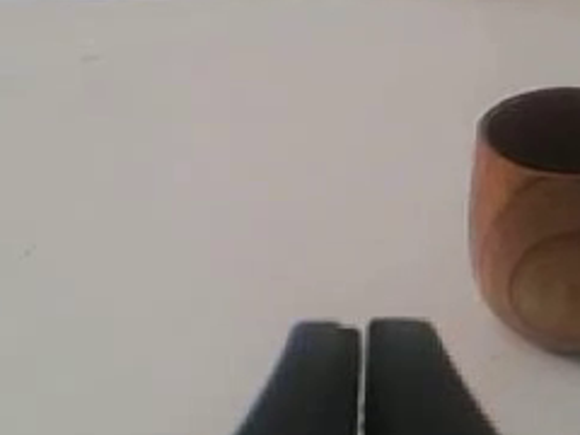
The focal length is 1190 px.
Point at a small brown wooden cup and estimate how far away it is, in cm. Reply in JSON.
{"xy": [573, 196], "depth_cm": 39.4}
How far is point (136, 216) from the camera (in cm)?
53.5
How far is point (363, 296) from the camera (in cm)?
47.0
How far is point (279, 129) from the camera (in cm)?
60.2
